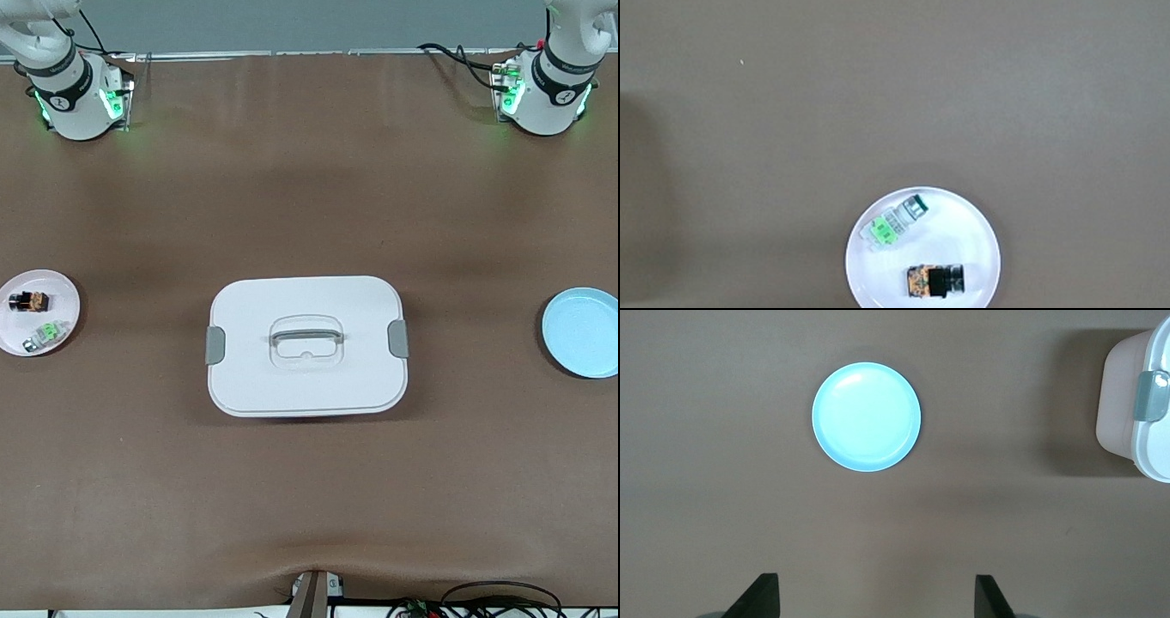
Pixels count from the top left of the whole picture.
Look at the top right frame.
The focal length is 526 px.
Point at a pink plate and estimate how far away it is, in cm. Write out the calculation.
Position in the image: (968, 304)
Edge pixels: (845, 262), (1001, 262)
Apparent size = 1001 − 845 = 156 px
Physical size ≈ 18.7 cm
Depth = focal length × physical size ÷ apparent size = 526 × 18.7 ÷ 156 = 63.1 cm
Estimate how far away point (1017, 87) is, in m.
0.609
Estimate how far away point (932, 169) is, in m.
0.627
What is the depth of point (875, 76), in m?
0.611
